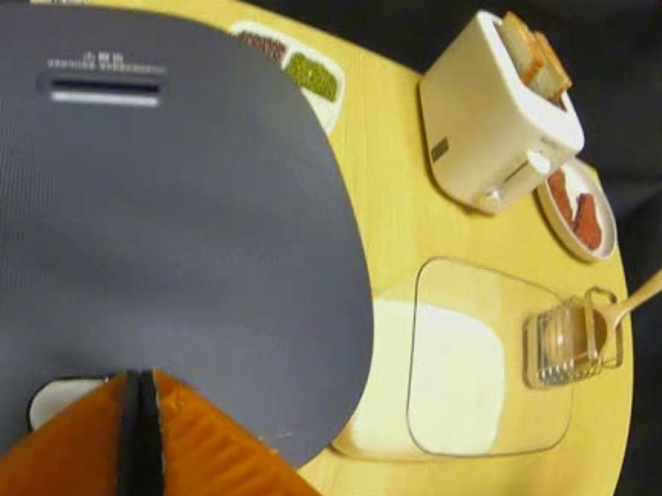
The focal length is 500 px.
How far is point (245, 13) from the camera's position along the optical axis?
537 mm

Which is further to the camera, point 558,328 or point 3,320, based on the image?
point 558,328

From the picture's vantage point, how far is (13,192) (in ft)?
0.442

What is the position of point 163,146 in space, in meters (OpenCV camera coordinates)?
(-0.061, -0.043, 0.169)

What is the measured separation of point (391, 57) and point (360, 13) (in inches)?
4.07

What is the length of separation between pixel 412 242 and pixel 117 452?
40.3 cm

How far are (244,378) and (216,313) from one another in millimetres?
27

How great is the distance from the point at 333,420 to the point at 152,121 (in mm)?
143

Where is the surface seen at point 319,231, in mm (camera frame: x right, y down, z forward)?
(-4, -7, 191)

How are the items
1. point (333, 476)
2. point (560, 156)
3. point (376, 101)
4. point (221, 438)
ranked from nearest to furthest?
point (221, 438) < point (333, 476) < point (560, 156) < point (376, 101)

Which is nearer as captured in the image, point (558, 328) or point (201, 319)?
point (201, 319)

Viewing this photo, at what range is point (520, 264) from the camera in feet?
1.807

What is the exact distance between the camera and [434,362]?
0.409m

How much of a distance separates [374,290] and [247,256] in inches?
10.46

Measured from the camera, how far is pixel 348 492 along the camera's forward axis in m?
0.334

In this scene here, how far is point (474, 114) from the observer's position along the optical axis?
1.557 feet

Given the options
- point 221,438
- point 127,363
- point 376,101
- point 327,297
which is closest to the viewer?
point 221,438

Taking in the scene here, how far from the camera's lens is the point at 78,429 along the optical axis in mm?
103

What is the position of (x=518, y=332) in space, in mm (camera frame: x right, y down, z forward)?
(202, 102, 481)

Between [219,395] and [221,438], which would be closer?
[221,438]

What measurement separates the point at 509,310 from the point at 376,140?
0.249 metres

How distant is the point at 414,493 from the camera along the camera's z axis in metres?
0.362

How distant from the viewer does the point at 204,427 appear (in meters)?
0.115
